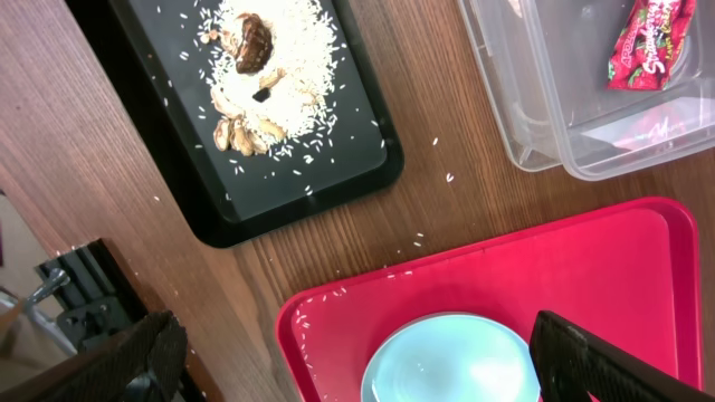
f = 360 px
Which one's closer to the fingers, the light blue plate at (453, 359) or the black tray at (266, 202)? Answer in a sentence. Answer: The closer one is the black tray.
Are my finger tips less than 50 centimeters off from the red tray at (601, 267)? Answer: yes
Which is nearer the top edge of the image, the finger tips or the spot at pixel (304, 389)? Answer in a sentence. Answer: The finger tips are nearer the top of the image than the spot at pixel (304, 389).
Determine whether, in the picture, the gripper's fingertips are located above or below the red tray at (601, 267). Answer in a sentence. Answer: The gripper's fingertips appear below the red tray at (601, 267) in the picture.
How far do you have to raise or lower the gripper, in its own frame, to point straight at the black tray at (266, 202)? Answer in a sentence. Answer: Move 7.6 centimeters down.
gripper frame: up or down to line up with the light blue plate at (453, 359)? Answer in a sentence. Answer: Shift down.
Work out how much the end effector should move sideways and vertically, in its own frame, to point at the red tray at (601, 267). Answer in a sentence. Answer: Go 24.0 centimeters right and 14.2 centimeters down.
